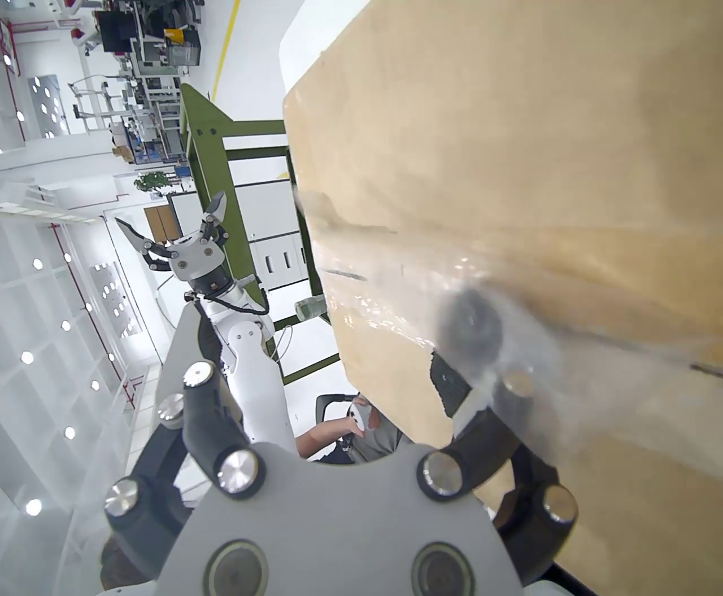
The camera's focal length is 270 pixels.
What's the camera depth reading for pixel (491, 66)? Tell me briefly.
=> The depth of pixel (491, 66) is 7 cm.
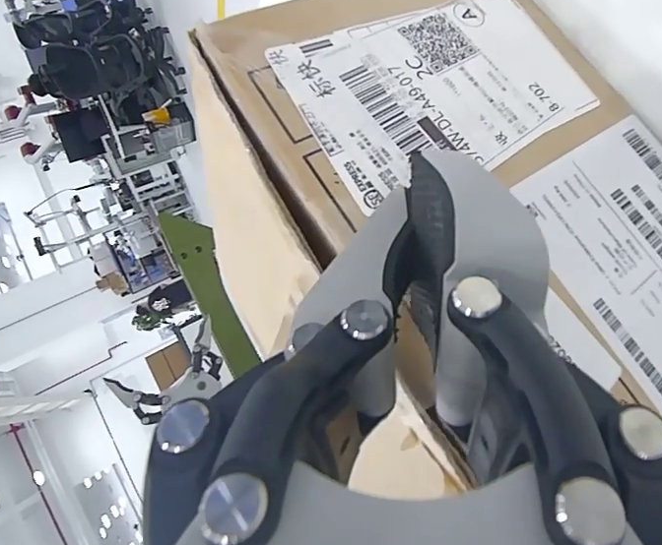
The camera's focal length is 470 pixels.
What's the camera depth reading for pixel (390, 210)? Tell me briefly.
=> The depth of pixel (390, 210) is 12 cm.
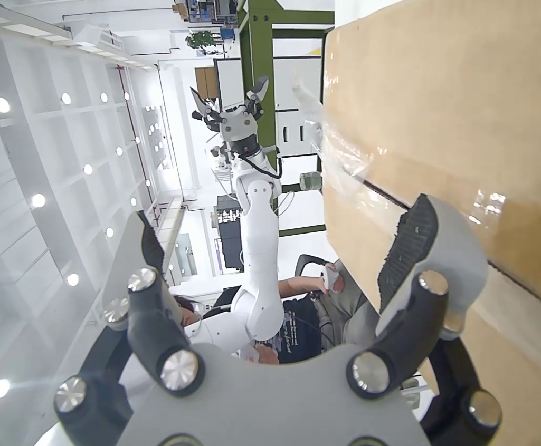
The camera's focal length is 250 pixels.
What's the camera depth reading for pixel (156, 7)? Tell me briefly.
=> The depth of pixel (156, 7) is 435 cm.
